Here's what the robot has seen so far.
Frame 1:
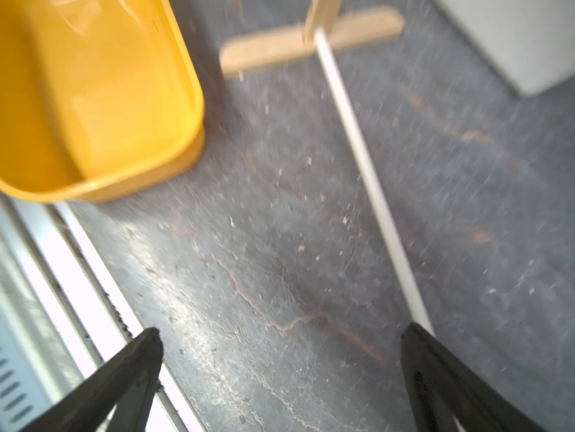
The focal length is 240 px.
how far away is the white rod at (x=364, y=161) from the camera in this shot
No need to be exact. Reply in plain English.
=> That's 0.25 metres.
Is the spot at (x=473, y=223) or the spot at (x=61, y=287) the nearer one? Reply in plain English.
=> The spot at (x=61, y=287).
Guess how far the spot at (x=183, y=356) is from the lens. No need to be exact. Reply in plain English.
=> The spot at (x=183, y=356) sits about 0.22 metres away.
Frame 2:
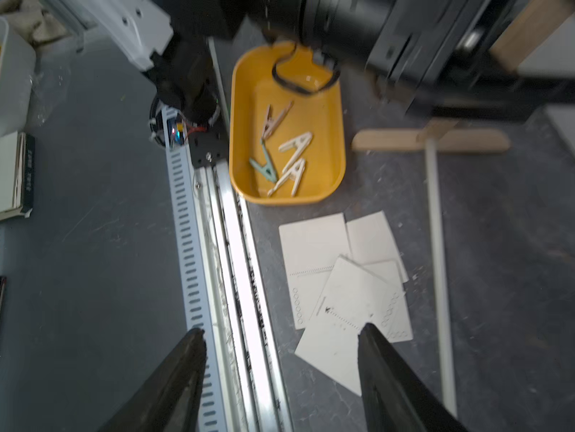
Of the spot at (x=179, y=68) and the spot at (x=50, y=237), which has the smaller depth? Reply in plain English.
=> That's the spot at (x=179, y=68).
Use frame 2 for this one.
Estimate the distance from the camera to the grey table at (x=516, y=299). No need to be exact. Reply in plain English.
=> It's roughly 0.34 metres from the lens.
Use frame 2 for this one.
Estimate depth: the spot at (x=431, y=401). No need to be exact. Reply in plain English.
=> The spot at (x=431, y=401) sits about 0.06 metres away.
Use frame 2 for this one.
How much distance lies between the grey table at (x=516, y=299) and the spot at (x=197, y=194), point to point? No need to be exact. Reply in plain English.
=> They're about 0.49 metres apart.
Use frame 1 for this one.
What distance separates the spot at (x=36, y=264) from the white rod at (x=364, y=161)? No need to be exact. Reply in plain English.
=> That's roughly 0.33 metres.
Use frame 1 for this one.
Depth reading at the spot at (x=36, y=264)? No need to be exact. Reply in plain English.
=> About 0.22 metres.
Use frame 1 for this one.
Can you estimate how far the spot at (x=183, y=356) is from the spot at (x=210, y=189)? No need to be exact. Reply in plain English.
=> Roughly 0.15 metres in a straight line.
